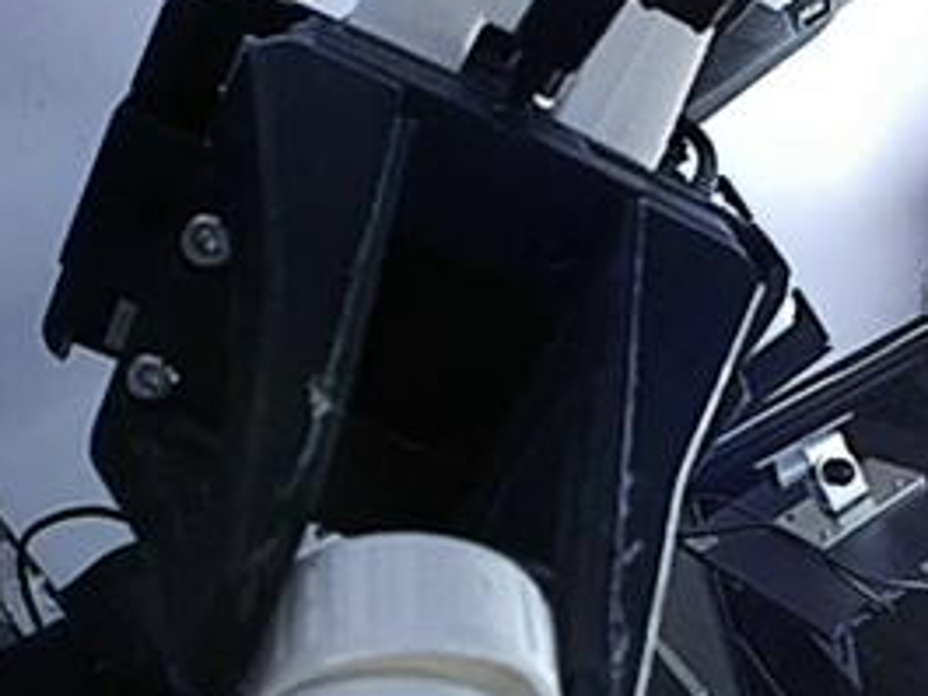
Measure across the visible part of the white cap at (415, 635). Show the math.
Actual size ≈ 2.5 cm
Opposite edges: (271, 627), (554, 644)
Size in the image = √((554 − 271)² + (644 − 627)²) = 284 px
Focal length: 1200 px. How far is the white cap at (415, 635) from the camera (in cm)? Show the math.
Distance = focal length × actual size ÷ size in the image = 1200 × 2.5 ÷ 284 = 10.6 cm
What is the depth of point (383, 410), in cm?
17.4
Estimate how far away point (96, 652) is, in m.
0.574
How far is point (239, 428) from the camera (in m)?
0.110
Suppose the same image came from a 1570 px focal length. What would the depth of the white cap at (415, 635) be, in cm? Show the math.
Distance = focal length × actual size ÷ size in the image = 1570 × 2.5 ÷ 284 = 13.8 cm
